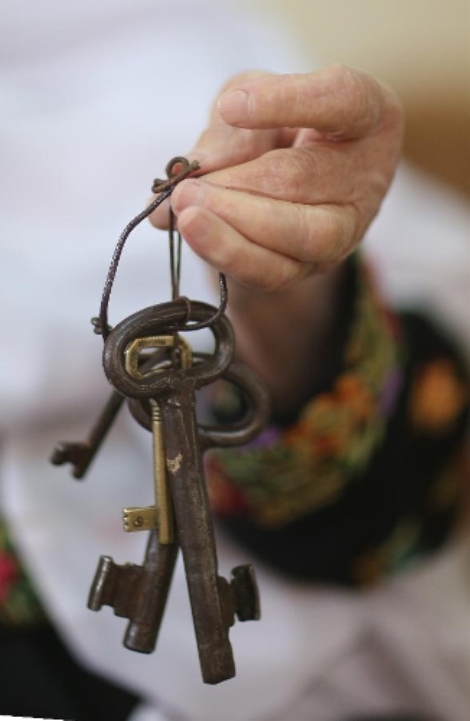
1. From where this photo was taken, how far away is the rusty key located at <191, 472> in centimetres?
Looks like 48.7 cm.
2. From where this photo was taken, how far away is the bunch of keys in centimetres?
Looks like 48.6 cm.
3. From where this photo was taken, how far away is the spot at pixel <188, 222> in centimetres?
Looks like 47.6 cm.
4. From where this photo was taken, how far away is the spot at pixel <180, 316> in centimetres?
Looks like 49.2 cm.
5. From where this photo was taken, how far away is the spot at pixel <260, 219> in centimetres?
Looks like 50.2 cm.
